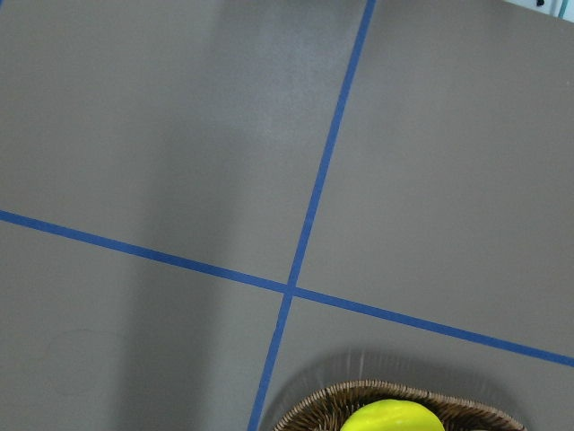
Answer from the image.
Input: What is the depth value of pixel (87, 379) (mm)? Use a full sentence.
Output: Pixel (87, 379) lies at roughly 430mm from the camera.
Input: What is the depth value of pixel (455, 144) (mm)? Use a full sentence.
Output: Pixel (455, 144) lies at roughly 474mm from the camera.
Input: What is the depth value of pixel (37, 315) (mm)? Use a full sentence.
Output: Pixel (37, 315) lies at roughly 431mm from the camera.
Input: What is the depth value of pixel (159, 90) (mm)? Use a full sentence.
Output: Pixel (159, 90) lies at roughly 456mm from the camera.
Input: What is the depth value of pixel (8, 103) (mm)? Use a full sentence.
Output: Pixel (8, 103) lies at roughly 444mm from the camera.
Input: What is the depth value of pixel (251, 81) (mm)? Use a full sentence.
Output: Pixel (251, 81) lies at roughly 463mm from the camera.
